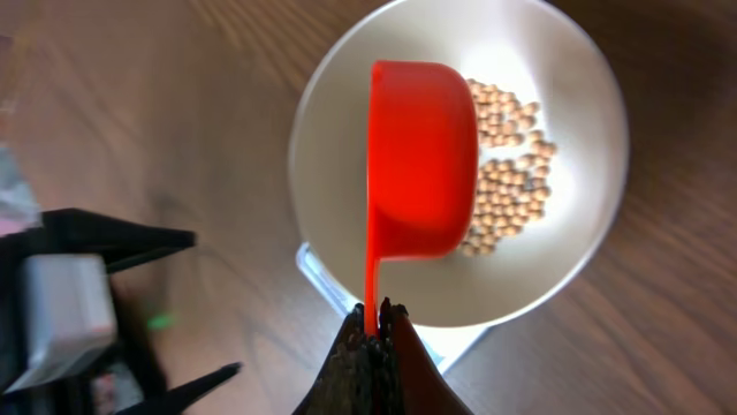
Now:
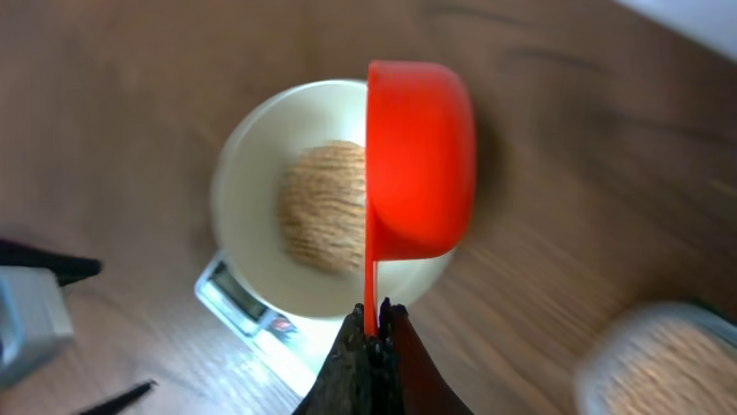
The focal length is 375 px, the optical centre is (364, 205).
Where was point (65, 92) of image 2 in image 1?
[183, 63]
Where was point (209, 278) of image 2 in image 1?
[307, 249]
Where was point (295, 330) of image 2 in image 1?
hidden
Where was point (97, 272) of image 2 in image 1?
[193, 244]
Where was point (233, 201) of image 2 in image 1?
[312, 166]
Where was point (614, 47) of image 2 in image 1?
out of view
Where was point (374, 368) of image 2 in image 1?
on the gripper
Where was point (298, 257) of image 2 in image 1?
hidden
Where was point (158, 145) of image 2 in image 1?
[259, 107]
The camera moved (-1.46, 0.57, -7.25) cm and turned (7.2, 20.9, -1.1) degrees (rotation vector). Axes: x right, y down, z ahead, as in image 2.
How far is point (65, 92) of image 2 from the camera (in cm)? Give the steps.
In image 1: (183, 63)
Lens distortion: small
With the camera's turn undone = (183, 63) rotated by (-7.2, -20.9, 1.1) degrees = (-14, 76)
Disparity in x = -14 − 65 = -79 px
Pixels from centre = -14 − 364 = -378 px
Depth = (focal length × move right − pixels from centre × move ahead) ÷ disparity = (375 × (-1.46) − (-378) × (-7.25)) ÷ (-79) = (-547.5 − 2740.5) ÷ (-79) = -3288 ÷ (-79) = 41.6 cm
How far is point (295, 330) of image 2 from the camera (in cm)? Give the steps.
In image 1: hidden, so can't triangulate
Estimated depth ≈ 33.2 cm
